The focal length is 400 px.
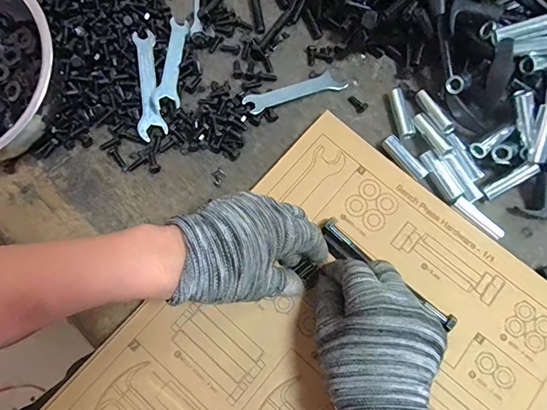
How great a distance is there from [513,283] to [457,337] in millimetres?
72

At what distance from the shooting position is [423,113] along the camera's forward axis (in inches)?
15.96

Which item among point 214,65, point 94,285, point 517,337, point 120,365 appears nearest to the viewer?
point 94,285

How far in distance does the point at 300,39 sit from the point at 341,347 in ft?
1.04

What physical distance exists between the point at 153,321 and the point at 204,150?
0.529ft

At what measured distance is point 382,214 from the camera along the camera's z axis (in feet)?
1.23

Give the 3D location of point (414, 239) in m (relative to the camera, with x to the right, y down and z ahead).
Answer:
(0.127, 0.031, 0.371)

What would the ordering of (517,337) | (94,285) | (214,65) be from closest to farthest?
(94,285), (517,337), (214,65)

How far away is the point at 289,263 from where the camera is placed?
342 mm

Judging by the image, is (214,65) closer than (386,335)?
No

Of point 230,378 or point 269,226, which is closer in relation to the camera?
point 269,226

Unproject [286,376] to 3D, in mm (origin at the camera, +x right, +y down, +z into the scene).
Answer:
(10, 139, 326)

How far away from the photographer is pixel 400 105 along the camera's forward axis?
0.41m

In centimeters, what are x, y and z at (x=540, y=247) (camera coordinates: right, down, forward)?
(24.9, 4.0, 39.2)

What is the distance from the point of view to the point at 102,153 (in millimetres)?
375

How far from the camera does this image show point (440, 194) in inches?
15.15

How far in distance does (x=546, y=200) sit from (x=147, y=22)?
16.69 inches

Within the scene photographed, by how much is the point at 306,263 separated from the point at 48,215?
0.24m

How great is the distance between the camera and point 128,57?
396 mm

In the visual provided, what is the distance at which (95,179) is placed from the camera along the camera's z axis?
1.208 feet

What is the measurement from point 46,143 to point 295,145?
23.5 centimetres

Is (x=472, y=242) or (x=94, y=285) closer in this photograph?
(x=94, y=285)

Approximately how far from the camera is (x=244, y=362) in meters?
0.33
